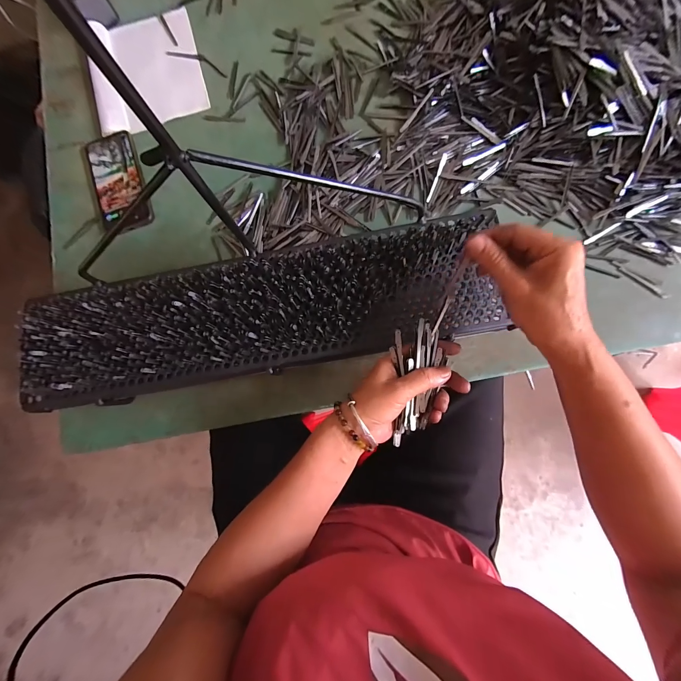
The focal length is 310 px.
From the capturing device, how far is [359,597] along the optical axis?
227mm

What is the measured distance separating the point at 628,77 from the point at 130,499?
1541 mm

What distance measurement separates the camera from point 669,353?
3.176ft

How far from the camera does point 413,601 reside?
0.224m

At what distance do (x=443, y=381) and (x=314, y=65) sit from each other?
1.698ft

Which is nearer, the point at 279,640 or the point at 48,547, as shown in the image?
the point at 279,640

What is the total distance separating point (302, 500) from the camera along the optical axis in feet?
0.976

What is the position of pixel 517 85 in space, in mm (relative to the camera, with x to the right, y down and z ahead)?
(250, -361, 437)

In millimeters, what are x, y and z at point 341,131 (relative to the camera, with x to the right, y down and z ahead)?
(1, -317, 469)

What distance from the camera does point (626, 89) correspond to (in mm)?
389

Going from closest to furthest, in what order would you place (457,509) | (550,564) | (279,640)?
(279,640) → (457,509) → (550,564)

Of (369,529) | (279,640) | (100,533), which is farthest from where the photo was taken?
(100,533)

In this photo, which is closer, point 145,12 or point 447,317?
point 447,317

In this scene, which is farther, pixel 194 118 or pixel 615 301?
pixel 194 118

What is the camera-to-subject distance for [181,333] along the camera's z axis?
1.179ft

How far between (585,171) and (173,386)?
611 mm

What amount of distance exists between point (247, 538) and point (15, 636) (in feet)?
4.716

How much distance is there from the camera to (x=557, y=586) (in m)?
0.926

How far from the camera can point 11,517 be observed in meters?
1.050

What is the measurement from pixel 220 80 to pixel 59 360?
486mm

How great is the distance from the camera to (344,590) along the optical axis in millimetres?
231

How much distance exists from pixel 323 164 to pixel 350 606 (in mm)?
508

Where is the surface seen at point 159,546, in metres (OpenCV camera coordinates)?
(-0.582, 0.661, 0.995)
